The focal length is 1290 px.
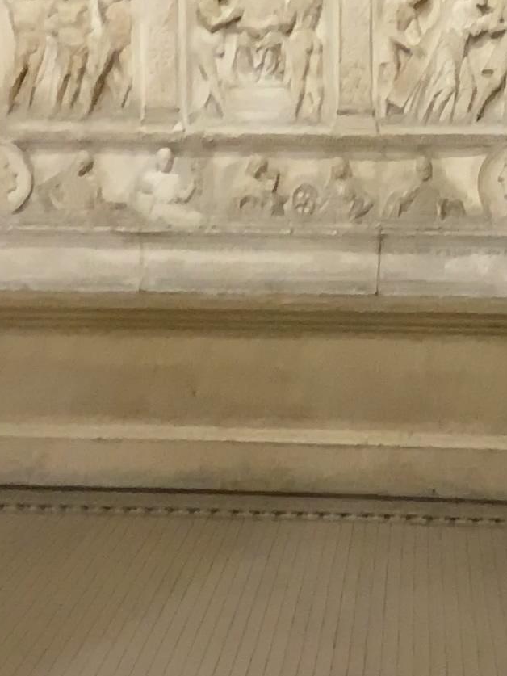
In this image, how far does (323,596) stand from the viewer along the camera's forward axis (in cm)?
412

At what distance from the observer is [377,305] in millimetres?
4959

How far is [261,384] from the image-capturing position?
5.05 meters

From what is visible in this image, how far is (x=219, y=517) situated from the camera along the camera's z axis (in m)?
4.85

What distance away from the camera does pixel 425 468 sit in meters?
4.97

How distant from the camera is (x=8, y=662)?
3679 mm

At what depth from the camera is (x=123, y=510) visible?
16.1 feet
